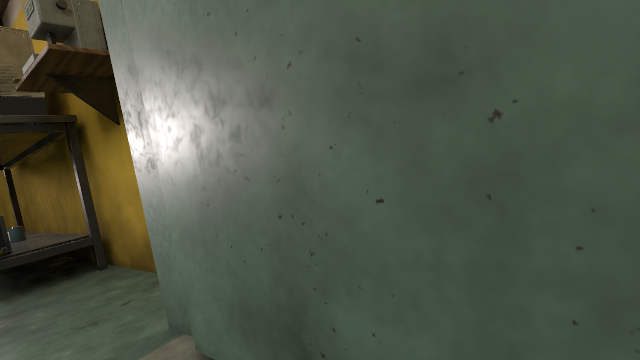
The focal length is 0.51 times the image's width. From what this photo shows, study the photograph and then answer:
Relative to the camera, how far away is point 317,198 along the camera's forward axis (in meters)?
0.479

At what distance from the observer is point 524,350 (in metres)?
0.334

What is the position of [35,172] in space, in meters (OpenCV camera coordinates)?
(-2.366, -0.062, 2.760)

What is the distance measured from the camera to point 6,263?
1614mm

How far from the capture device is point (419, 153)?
0.370 m

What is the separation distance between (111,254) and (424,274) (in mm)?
2135

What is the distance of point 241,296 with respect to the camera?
0.651 metres

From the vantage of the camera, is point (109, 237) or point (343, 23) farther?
point (109, 237)

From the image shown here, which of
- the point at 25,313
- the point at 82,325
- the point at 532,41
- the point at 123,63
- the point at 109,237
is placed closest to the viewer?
the point at 532,41

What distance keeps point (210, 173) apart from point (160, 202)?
34.9 cm

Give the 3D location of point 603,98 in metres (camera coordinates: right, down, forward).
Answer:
(0.226, -0.065, 0.265)

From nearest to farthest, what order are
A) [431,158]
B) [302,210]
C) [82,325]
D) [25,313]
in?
[431,158]
[302,210]
[82,325]
[25,313]

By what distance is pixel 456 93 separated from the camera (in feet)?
1.097

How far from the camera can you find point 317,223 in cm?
48.7

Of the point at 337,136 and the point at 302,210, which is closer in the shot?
the point at 337,136

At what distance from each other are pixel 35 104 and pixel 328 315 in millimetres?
2221

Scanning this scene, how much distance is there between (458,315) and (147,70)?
2.512ft

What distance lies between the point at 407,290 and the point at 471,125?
21.1 centimetres

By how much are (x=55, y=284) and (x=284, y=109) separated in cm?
199.4

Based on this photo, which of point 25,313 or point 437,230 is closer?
point 437,230

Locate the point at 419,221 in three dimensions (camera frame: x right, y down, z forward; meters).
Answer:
(0.115, 0.048, 0.383)

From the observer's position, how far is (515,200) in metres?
0.317

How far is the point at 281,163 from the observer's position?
0.515 metres
